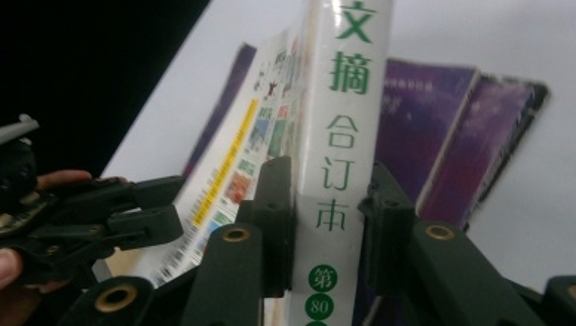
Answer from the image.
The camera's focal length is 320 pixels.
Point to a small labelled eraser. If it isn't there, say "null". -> null
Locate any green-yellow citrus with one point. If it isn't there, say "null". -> null
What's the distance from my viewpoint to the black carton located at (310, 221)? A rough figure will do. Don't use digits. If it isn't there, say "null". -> null
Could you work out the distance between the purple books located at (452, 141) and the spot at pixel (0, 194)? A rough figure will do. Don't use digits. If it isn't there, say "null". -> Twenty-seven centimetres.
